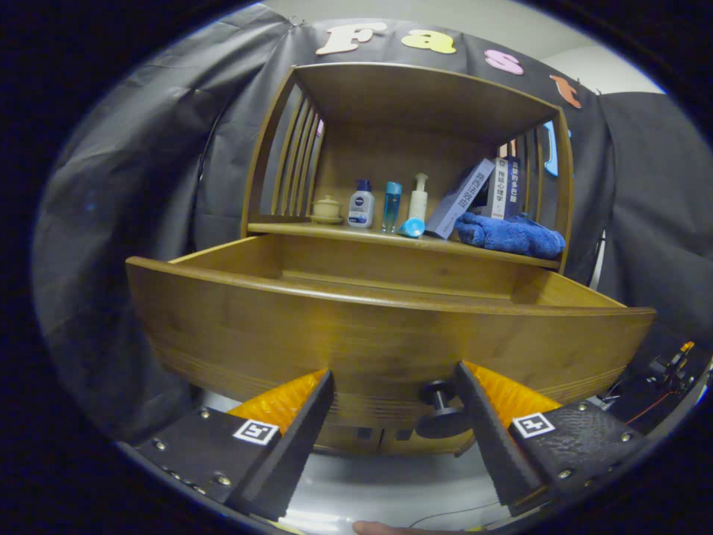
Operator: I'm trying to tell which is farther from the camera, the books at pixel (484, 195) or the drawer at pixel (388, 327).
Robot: The books.
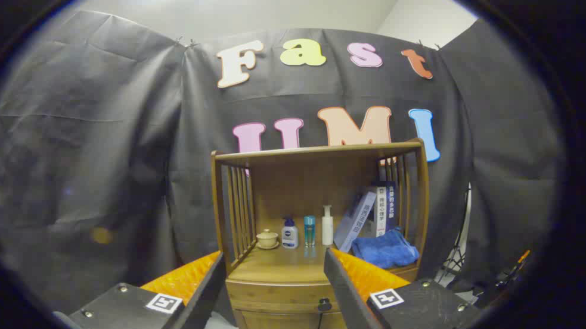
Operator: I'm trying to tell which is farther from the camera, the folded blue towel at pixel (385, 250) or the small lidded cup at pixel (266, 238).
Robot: The small lidded cup.
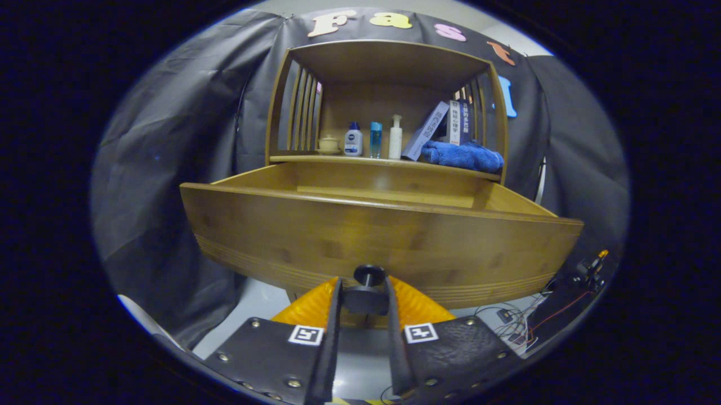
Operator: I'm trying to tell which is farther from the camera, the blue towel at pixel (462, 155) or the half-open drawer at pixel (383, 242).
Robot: The blue towel.
